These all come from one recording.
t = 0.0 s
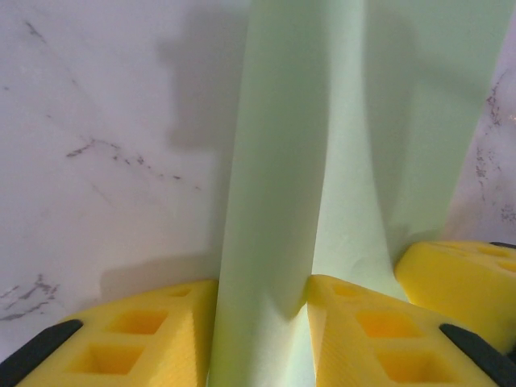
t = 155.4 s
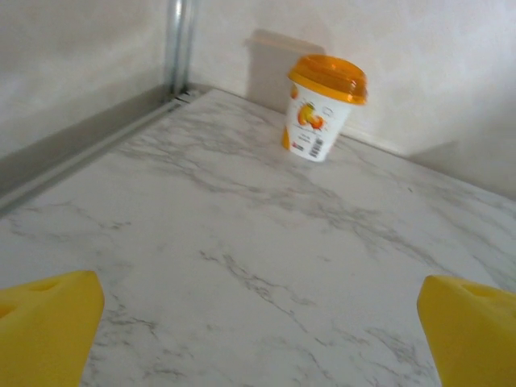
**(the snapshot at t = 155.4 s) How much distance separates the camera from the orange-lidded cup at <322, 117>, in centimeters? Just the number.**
36.9

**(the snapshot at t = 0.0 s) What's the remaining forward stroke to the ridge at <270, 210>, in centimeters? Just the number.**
0.7

